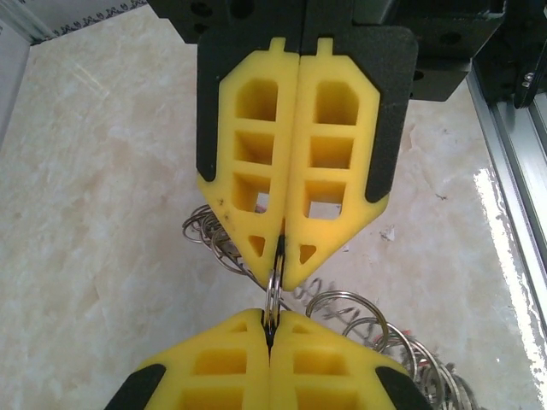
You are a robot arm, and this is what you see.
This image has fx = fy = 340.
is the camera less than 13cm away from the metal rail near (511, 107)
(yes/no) no
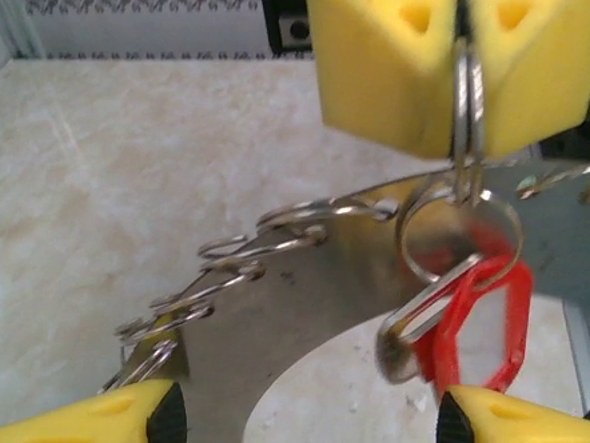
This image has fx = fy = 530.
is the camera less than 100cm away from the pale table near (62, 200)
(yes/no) yes
